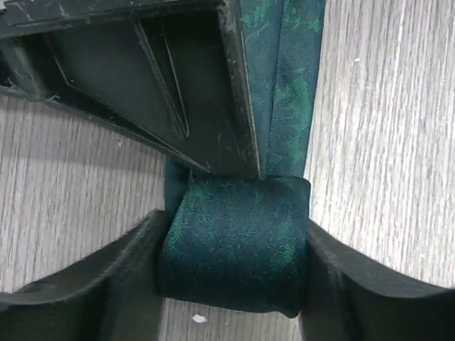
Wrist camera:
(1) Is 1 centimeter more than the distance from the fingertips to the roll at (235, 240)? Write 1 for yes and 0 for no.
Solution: 0
